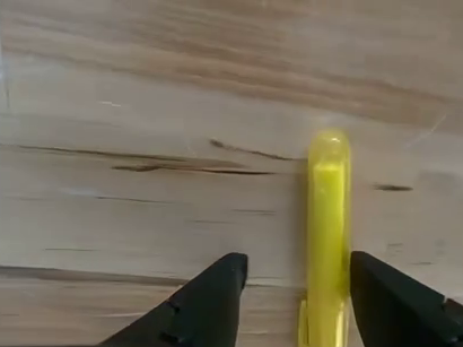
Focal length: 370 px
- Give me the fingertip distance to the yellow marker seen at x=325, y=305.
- 14 millimetres
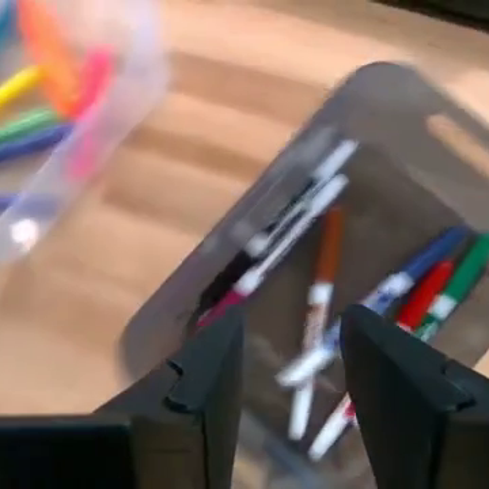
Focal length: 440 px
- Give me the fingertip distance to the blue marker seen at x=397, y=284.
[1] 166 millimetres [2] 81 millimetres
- 1
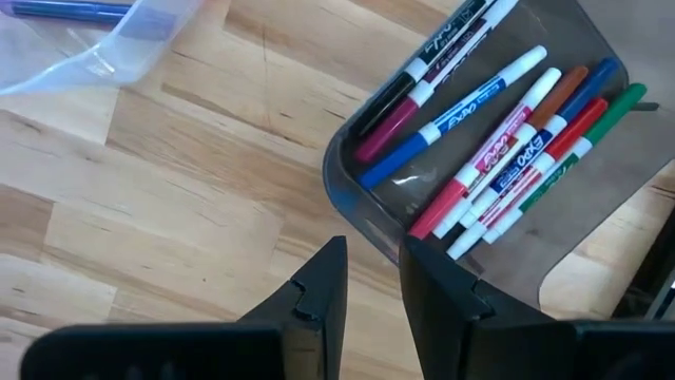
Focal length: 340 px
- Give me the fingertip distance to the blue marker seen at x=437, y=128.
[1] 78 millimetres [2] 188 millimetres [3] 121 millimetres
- 3
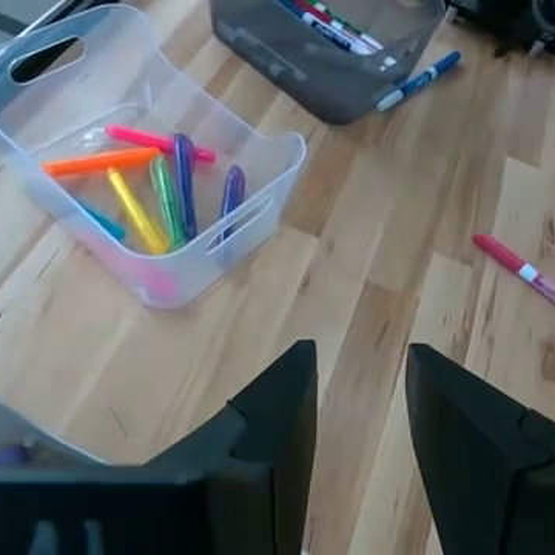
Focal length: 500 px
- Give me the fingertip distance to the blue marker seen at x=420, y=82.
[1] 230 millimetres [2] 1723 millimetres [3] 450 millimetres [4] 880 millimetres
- 3
